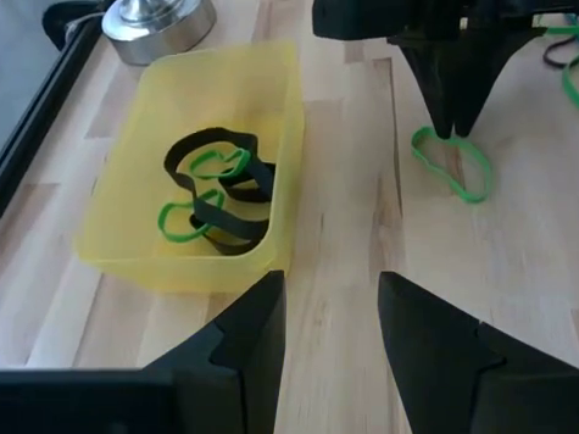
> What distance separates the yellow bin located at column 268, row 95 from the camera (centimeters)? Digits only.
33.8
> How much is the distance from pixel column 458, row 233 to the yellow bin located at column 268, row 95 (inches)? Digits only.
7.5
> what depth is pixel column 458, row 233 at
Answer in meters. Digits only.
0.252
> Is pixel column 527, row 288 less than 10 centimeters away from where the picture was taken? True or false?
False.
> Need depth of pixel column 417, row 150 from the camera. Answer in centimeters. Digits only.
29.3
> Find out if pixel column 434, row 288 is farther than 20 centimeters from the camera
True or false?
True.
